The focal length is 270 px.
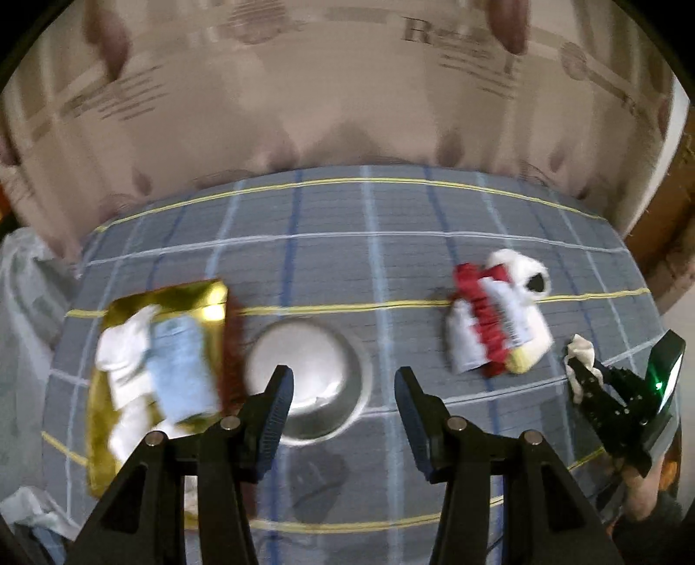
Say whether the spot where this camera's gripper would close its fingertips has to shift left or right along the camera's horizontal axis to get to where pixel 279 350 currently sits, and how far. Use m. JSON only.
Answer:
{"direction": "left", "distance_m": 0.052}

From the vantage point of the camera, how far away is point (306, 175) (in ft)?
1.306

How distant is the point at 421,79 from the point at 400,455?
46.8 centimetres

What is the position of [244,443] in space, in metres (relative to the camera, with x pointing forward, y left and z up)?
(0.070, 0.030, -0.044)

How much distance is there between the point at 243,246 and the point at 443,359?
27.9 centimetres

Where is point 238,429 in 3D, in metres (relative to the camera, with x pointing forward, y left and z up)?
(0.072, 0.033, -0.041)

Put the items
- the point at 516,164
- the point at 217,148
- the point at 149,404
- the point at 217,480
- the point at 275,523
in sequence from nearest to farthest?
the point at 217,480 → the point at 275,523 → the point at 149,404 → the point at 217,148 → the point at 516,164

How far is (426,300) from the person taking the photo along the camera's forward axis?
0.940 feet

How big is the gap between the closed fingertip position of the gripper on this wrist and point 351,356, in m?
0.098

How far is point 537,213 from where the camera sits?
0.377 meters

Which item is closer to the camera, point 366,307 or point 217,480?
point 217,480

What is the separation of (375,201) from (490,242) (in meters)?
0.180

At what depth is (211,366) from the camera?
0.791 ft

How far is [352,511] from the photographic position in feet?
0.573

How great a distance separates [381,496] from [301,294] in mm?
223

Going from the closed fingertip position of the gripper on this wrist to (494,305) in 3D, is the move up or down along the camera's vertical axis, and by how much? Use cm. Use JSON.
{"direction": "up", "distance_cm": 2.9}

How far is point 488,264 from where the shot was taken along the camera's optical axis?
28.5 cm

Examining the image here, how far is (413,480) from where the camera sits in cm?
18.7

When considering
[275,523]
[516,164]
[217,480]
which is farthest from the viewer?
[516,164]

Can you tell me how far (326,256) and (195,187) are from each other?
307 mm

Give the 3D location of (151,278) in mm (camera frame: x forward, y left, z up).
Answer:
(309, 273, 30)

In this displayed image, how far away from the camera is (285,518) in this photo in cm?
16.9

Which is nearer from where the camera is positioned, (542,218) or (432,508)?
(432,508)

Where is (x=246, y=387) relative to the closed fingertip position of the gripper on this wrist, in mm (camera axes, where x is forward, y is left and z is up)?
(73, 80, -39)

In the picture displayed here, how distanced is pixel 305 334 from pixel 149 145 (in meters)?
0.426

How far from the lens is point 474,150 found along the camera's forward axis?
37.4 cm

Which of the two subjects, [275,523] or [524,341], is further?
[524,341]
